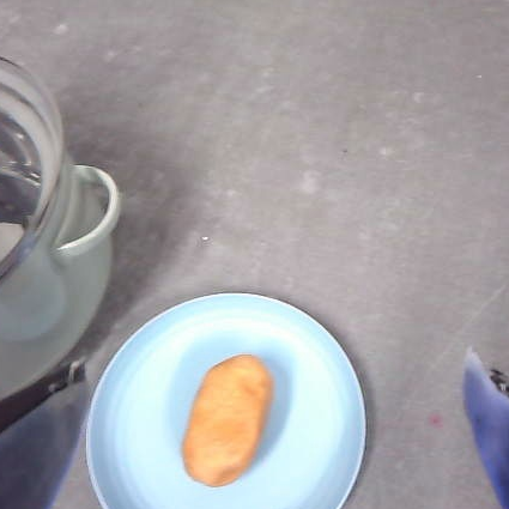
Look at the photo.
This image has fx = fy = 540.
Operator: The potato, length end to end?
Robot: 3.5 in
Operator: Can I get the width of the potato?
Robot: 2.0 in
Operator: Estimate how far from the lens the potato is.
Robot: 14.0 in
